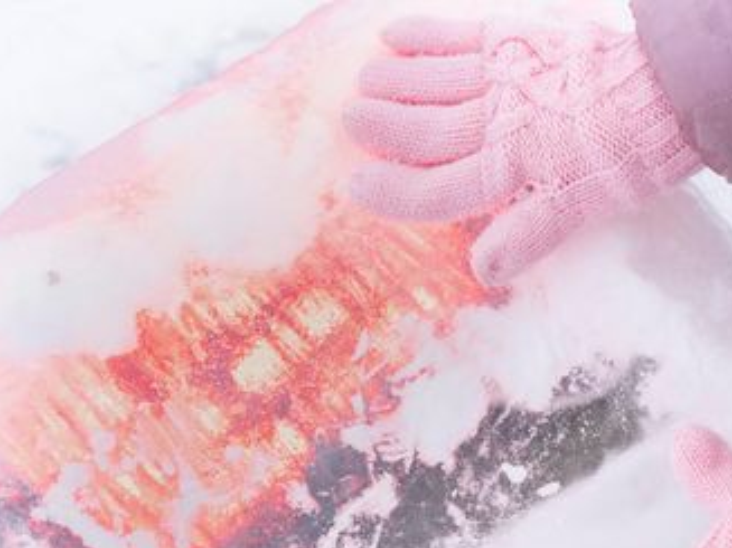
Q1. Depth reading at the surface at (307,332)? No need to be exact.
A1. Approximately 39 inches.

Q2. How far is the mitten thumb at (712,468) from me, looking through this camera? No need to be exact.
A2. Estimated at 38 inches.

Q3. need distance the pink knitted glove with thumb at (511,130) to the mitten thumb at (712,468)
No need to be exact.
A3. Somewhere around 8 inches.

